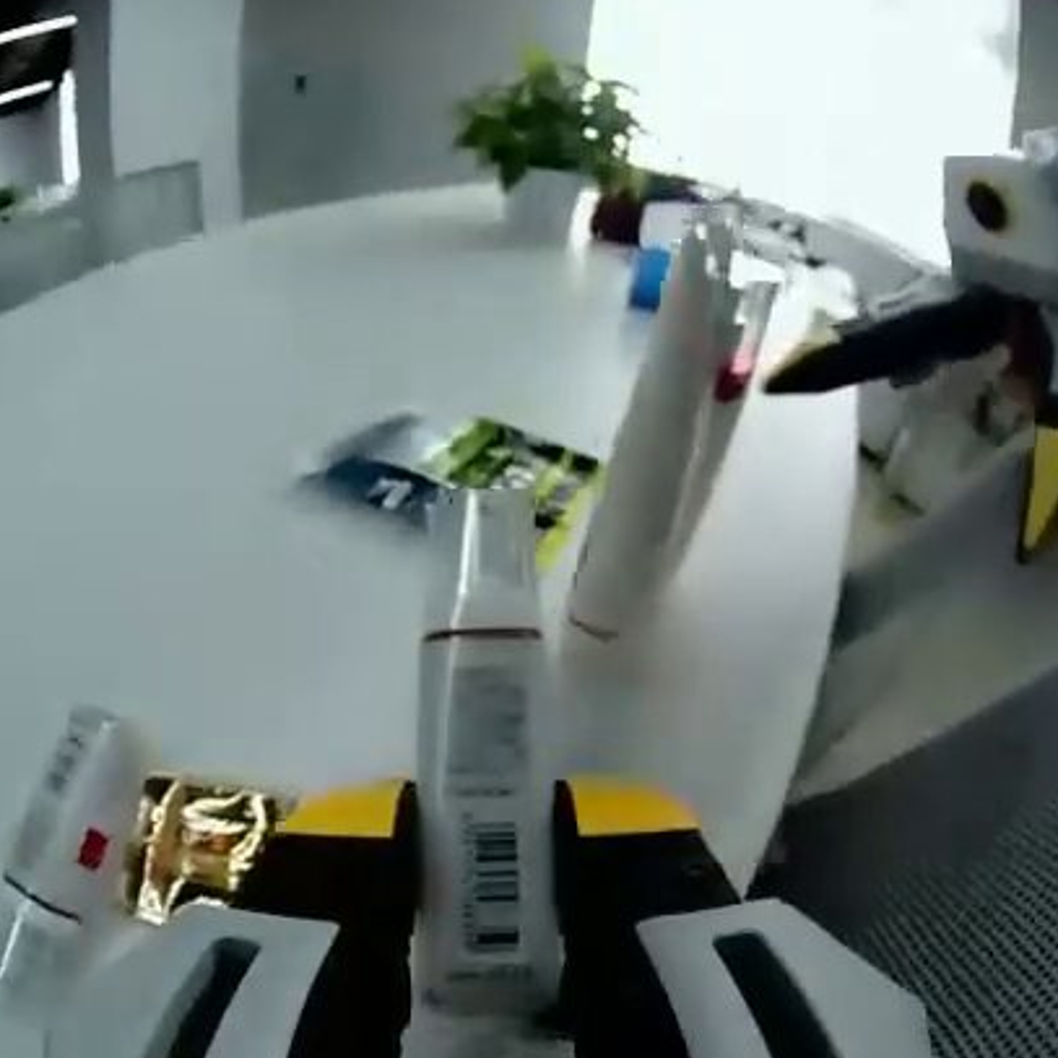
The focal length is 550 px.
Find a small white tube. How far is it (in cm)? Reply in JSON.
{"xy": [490, 944], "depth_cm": 8.4}
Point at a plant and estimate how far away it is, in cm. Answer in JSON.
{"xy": [552, 120], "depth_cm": 71.3}
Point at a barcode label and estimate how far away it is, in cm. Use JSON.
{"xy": [490, 840], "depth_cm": 9.4}
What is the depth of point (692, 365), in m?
0.129
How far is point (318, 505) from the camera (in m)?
0.306
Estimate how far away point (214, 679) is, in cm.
22.0
